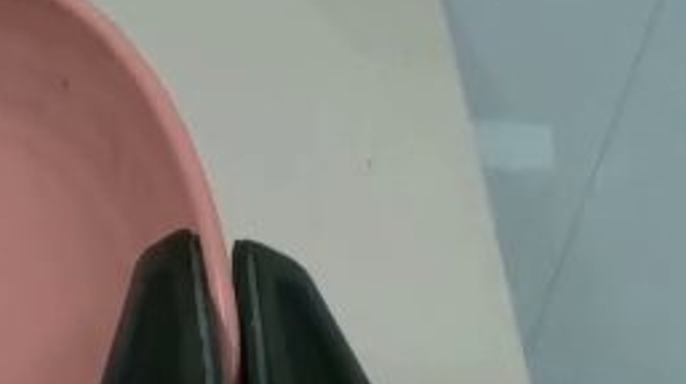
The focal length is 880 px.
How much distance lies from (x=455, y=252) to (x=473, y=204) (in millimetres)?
36

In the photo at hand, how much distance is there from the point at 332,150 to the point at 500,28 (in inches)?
7.57

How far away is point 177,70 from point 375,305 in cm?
20.5

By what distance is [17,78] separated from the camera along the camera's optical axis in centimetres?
15.5

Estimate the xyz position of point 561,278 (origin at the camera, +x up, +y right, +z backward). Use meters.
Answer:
(-0.076, 0.180, -0.791)

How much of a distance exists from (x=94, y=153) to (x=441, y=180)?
0.365 metres

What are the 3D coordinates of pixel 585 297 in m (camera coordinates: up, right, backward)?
(-0.094, 0.203, -0.805)

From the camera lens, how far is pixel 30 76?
0.506 ft

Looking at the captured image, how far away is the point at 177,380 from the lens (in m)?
0.091

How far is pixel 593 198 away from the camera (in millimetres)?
735

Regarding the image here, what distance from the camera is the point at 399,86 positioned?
0.545 meters

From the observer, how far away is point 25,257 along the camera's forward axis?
0.150m

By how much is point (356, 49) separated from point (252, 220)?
0.152m

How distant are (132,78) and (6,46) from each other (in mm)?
42

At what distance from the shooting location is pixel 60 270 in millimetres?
146

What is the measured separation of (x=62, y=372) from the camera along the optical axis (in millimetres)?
140

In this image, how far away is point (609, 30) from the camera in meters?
0.646

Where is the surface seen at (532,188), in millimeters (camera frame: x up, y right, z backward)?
(1, 141, -726)
